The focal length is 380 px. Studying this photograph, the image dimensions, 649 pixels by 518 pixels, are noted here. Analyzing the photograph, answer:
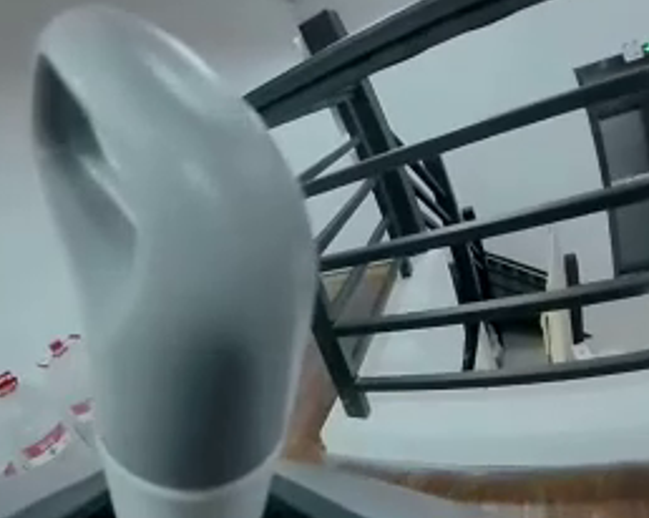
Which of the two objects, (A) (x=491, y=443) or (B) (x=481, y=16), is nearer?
(B) (x=481, y=16)

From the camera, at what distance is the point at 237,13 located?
3.599 meters

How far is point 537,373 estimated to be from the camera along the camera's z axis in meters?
0.836

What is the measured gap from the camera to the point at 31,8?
1536 mm

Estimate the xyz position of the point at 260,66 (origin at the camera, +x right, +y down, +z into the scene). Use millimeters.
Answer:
(-585, -2042, 3774)

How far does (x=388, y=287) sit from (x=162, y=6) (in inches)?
110.82

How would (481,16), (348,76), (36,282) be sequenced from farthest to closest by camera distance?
(36,282) → (348,76) → (481,16)

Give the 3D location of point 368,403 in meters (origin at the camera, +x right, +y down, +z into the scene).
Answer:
(0.138, 0.407, 1.080)

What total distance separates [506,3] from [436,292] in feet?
4.280

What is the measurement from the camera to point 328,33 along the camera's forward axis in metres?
1.626

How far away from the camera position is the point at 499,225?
732mm

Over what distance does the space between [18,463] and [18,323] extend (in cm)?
63.9

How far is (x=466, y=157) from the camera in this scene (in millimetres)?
5585

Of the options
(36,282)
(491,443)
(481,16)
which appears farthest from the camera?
(36,282)

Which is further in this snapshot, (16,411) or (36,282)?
(36,282)

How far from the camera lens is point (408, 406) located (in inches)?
41.70

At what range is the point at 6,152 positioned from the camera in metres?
1.369

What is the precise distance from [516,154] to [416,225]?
14.350ft

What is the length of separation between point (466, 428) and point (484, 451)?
2.74 inches

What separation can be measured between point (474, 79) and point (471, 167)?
3.985 ft

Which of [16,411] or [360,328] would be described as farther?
[16,411]

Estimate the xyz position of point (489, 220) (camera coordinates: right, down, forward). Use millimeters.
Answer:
(314, -72, 741)

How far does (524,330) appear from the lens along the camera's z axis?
4253mm
